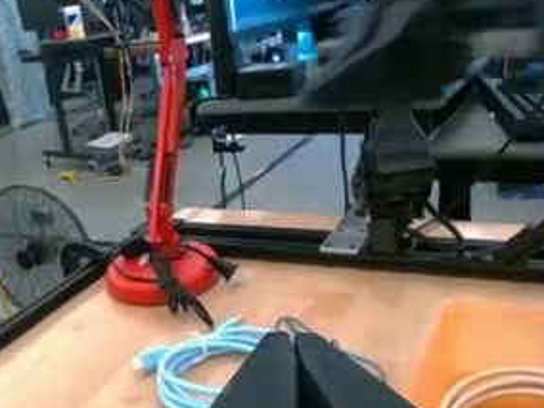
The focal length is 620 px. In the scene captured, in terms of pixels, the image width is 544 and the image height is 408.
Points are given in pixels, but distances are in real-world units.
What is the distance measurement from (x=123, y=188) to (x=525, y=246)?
389.9 centimetres

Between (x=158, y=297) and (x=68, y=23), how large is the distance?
15.450 ft

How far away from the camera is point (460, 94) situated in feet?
4.334

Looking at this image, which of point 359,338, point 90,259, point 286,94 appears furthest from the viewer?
point 286,94

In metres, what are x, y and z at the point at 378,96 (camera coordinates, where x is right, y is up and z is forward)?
(0.061, 0.062, 0.372)

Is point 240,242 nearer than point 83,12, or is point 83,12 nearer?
point 240,242

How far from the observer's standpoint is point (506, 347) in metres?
0.560

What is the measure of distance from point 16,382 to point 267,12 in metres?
0.876

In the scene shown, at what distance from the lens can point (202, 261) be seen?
0.808 meters

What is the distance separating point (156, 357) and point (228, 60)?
72.1 centimetres

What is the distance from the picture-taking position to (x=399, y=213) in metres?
0.803

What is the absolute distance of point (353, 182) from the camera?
79.2cm

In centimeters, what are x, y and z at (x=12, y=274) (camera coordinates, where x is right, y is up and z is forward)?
(-115.2, -31.4, 266.2)

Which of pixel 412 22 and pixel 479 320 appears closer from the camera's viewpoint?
pixel 412 22

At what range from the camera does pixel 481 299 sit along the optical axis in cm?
72.4

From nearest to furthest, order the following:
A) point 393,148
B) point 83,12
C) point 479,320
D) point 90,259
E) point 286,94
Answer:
point 479,320 → point 393,148 → point 90,259 → point 286,94 → point 83,12

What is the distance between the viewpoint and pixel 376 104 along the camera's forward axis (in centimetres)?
37.5

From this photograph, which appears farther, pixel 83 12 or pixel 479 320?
pixel 83 12

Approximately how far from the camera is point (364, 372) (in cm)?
8.9

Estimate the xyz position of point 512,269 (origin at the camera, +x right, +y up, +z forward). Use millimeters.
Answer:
(289, -80, 764)

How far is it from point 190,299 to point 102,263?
205 mm

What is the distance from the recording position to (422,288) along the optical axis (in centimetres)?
76.4

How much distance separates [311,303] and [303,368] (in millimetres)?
664
